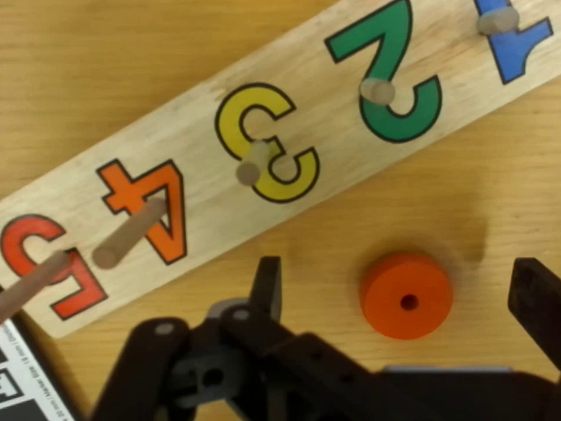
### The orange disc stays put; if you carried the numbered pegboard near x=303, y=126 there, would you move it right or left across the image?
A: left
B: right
B: right

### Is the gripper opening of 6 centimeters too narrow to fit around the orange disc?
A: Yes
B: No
B: No

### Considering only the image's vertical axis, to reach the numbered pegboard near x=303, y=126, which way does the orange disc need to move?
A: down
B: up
B: up

